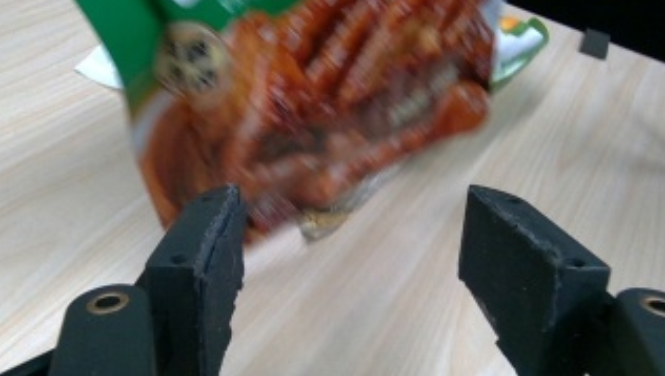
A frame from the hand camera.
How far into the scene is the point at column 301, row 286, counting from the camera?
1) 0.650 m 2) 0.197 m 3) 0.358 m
2)
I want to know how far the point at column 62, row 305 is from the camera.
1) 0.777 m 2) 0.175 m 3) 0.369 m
2)
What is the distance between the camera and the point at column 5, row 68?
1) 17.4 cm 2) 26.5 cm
2)
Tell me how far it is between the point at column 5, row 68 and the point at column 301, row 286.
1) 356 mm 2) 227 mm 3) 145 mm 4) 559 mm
2)
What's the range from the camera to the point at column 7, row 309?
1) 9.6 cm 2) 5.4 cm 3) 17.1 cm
3)
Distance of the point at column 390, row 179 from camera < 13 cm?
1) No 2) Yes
1)
